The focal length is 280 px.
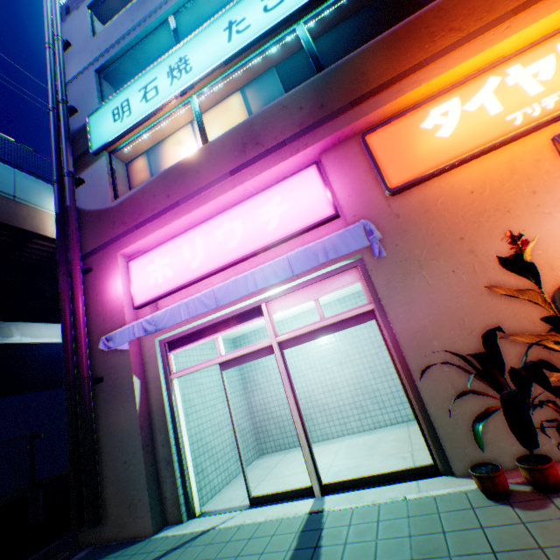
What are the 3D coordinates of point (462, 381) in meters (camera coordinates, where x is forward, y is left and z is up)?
(3.78, -2.46, -1.36)

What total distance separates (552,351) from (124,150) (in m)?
9.47

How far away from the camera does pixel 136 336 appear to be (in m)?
4.86

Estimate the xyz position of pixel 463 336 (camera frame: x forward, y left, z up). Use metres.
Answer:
(3.87, -2.54, -0.78)

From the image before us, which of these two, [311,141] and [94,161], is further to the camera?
[94,161]

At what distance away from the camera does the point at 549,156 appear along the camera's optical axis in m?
3.90

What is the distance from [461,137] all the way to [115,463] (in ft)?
26.6

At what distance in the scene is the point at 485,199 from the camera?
4090 millimetres

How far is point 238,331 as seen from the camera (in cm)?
782

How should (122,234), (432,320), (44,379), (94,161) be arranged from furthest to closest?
(44,379) → (94,161) → (122,234) → (432,320)

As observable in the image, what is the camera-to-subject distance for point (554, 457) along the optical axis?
3316 millimetres

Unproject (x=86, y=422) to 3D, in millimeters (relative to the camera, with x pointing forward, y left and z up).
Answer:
(5254, 3637, -2668)

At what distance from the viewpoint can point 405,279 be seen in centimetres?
428

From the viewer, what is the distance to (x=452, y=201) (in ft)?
13.9

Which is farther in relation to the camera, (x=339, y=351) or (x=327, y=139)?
(x=339, y=351)

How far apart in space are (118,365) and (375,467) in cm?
517

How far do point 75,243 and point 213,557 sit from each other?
6.50 m

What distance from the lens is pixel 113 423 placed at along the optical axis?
5461 mm

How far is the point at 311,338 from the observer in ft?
15.8

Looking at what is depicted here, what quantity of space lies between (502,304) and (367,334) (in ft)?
12.1

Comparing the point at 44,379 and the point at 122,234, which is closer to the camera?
the point at 122,234

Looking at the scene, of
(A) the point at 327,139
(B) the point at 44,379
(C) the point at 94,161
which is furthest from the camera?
(B) the point at 44,379

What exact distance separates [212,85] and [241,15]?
1572 millimetres
